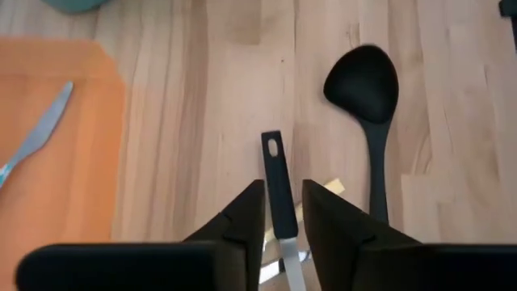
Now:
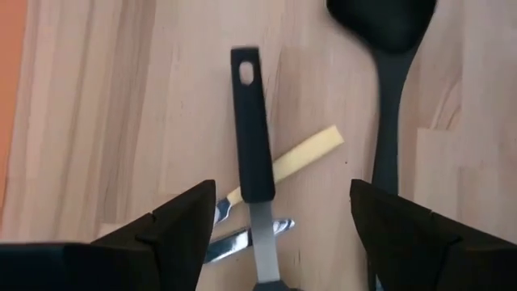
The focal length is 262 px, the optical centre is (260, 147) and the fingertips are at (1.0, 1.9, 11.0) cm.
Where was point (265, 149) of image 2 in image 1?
[289, 200]
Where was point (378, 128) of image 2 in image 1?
[370, 178]
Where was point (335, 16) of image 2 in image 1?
[331, 100]
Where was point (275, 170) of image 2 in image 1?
[297, 214]
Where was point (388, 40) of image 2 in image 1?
[371, 114]
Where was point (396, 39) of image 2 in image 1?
[376, 113]
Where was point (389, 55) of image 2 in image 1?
[373, 124]
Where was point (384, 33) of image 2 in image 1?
[367, 110]
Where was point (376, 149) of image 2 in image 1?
[370, 194]
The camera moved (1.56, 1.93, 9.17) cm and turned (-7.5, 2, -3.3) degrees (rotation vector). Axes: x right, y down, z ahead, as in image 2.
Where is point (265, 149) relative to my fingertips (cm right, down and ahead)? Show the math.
Match in image 1: (289, 200)
Lens distortion: small
With the camera's turn undone = (289, 200) rotated by (7.5, -2, 3.3) degrees = (277, 166)
Disparity in y = 166 - 149 = 17 px
Pixels from centre = 166 - 147 = 19 px
Depth = (focal length · move down - pixels from centre · move ahead) / disparity = (262 · 1.93 - 19 · 9.17) / 17 = (505.66 - 174.23) / 17 = 331.43 / 17 = 19.5 cm
Right of the camera = (x - centre x) · depth / focal length = (265 - 260) · 19.5 / 262 = 0.4 cm
Down from the camera = (y - centre y) · depth / focal length = (149 - 147) · 19.5 / 262 = 0.1 cm
Offset = (right, down, depth) - fingertips = (0.4, 0.1, 19.5) - (1.0, 1.9, 11.0) = (-0.6, -1.8, 8.5) cm
Between the fingers? no
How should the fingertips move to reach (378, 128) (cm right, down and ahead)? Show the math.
Match in image 1: (370, 178)
Lens distortion: small
With the camera's turn undone = (370, 178) rotated by (7.5, -2, 3.3) degrees = (358, 149)
Disparity in y = 149 - 128 = 21 px
Pixels from centre = 149 - 147 = 2 px
Depth = (focal length · move down - pixels from centre · move ahead) / disparity = (262 · 1.93 - 2 · 9.17) / 21 = (505.66 - 18.34) / 21 = 487.32 / 21 = 23.2 cm
Right of the camera = (x - centre x) · depth / focal length = (378 - 260) · 23.2 / 262 = 10.4 cm
Down from the camera = (y - centre y) · depth / focal length = (128 - 147) · 23.2 / 262 = -1.7 cm
Offset = (right, down, depth) - fingertips = (10.4, -1.7, 23.2) - (1.0, 1.9, 11.0) = (9.4, -3.6, 12.2) cm
Between the fingers? no
